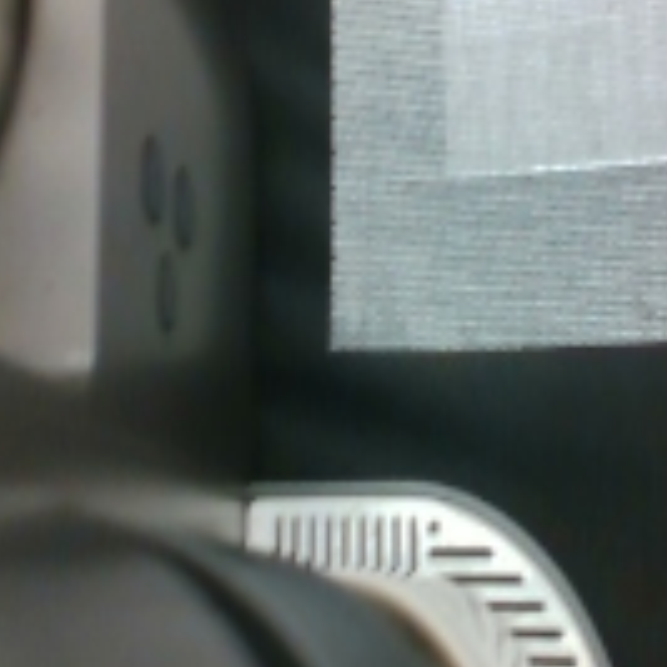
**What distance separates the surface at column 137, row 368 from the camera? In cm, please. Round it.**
33 cm

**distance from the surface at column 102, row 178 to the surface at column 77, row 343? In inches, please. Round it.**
1 in

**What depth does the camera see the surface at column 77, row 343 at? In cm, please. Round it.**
31 cm

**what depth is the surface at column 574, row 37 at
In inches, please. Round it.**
17 in

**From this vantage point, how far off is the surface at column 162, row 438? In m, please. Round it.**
0.35 m

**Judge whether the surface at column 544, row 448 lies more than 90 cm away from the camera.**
Nope

